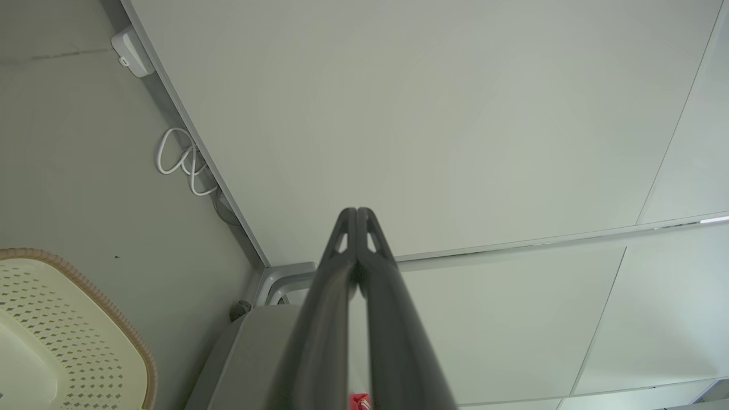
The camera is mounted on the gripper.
Prompt: From this vantage point, how far off is the basket located at x=62, y=336, in inches? Round it. Return JSON.
Response: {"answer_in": 14}

Prompt: Estimate the real-world distance between the spot at pixel x=437, y=75 and the basket located at x=62, y=336. Give it in inches. Round it. Return JSON.
Response: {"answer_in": 31}

Prompt: What's the front-to-back distance from the spot at pixel x=575, y=270 to the spot at pixel x=637, y=367, relative to the camera, in inches? Round it. Return JSON.
Response: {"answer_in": 13}

Prompt: Tell me which of the spot at pixel x=314, y=224 and the spot at pixel x=437, y=75 is more distant from the lens. Return JSON.
Response: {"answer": "spot at pixel x=314, y=224"}

Prompt: Give me the range from the camera to the spot at pixel x=466, y=285. Give it in inches. Round it. Return JSON.
Response: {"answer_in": 38}

